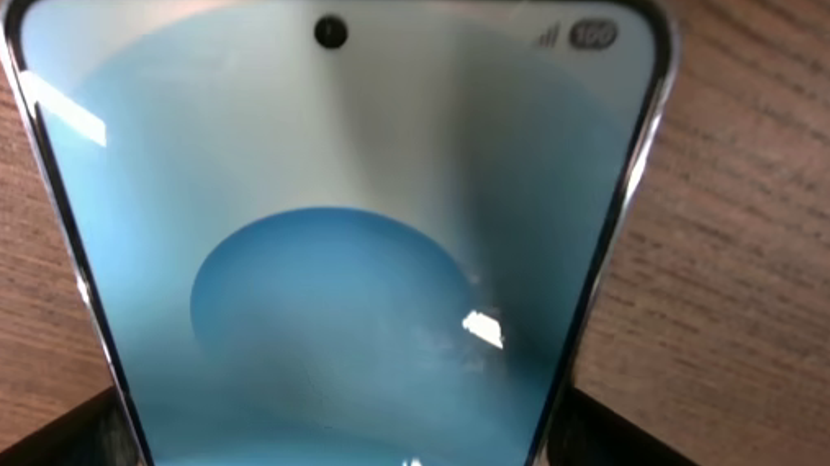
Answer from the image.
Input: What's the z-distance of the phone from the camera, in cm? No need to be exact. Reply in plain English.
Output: From the viewpoint of this photo, the phone is 6 cm away.
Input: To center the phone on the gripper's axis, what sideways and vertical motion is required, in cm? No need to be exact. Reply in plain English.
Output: Pointing the fingers straight at the phone calls for a shift of 0 cm to the left and 5 cm up.
